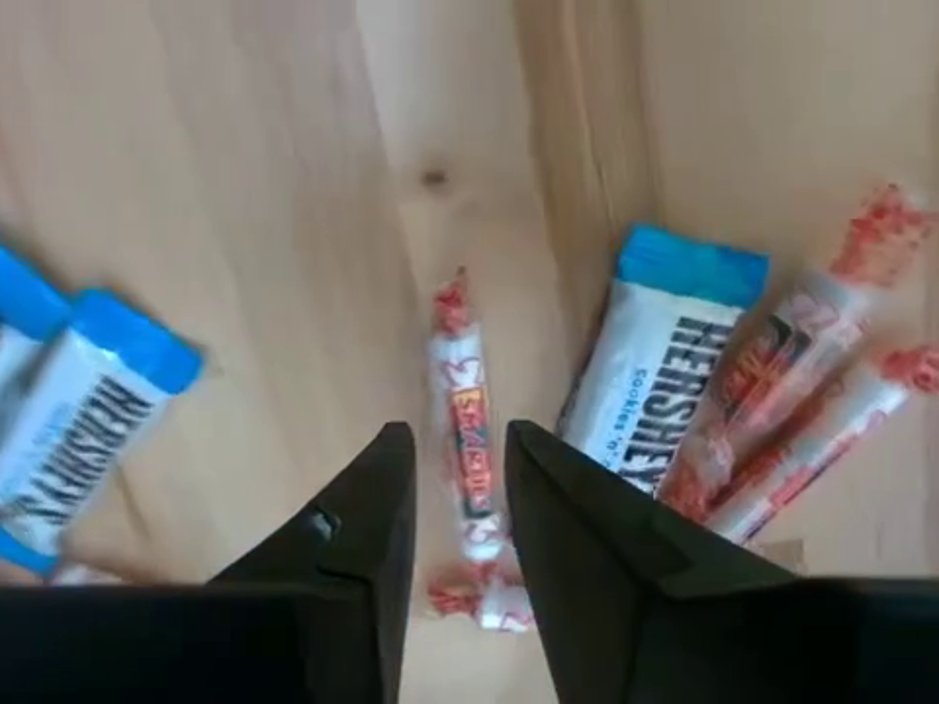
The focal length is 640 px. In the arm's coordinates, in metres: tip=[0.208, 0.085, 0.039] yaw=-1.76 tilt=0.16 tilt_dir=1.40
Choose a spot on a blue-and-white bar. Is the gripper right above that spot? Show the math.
Blue-and-white bar: pixel (654, 382)
Going straight down, the gripper lands at: (492, 351)
Offset right in the picture ≈ 0.037 m
Offset up in the picture ≈ -0.002 m
Picture right, in the arm's axes = (cos(yaw), sin(yaw)) = (cos(-1.76), sin(-1.76)) = (-0.188, -0.982)
Picture up, in the arm's axes = (-sin(yaw), cos(yaw)) = (0.982, -0.188)
Move = offset right · picture right + offset up · picture up = 0.037 · (-0.188, -0.982) + (-0.002) · (0.982, -0.188) = (-0.009, -0.036) m
Target = tip + move = (0.208, 0.085) + (-0.009, -0.036) = (0.199, 0.049) m
Distance to move = √((-0.009)² + (-0.036)²) = 0.037 m
Lined up (within 0.02 m)? 0.037 ≥ 0.02, so no
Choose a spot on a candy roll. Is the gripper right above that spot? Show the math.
Candy roll: pixel (468, 419)
Going straight down, the gripper lands at: (492, 351)
Offset right in the picture ≈ -0.005 m
Offset up in the picture ≈ -0.016 m
Picture right, in the arm's axes = (cos(yaw), sin(yaw)) = (cos(-1.76), sin(-1.76)) = (-0.188, -0.982)
Picture up, in the arm's axes = (-sin(yaw), cos(yaw)) = (0.982, -0.188)
Move = offset right · picture right + offset up · picture up = -0.005 · (-0.188, -0.982) + (-0.016) · (0.982, -0.188) = (-0.015, 0.008) m
Target = tip + move = (0.208, 0.085) + (-0.015, 0.008) = (0.193, 0.093) m
Distance to move = √((-0.015)² + 0.008²) = 0.017 m
Lined up (within 0.02 m)? 0.017 < 0.02, so yes
